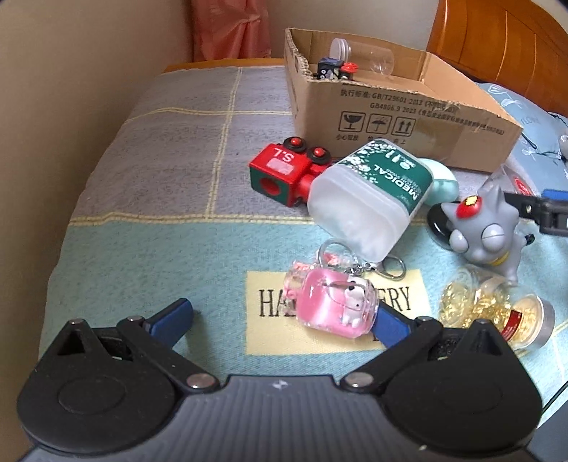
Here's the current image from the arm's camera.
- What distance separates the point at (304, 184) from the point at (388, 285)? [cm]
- 9.0 centimeters
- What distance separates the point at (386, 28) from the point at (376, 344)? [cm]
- 125.1 centimeters
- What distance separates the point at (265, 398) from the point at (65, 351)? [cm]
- 7.1 centimeters
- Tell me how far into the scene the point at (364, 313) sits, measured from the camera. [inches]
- 4.9 inches
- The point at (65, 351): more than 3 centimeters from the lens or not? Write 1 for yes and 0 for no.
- 1
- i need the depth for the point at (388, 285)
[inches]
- 6.6 inches
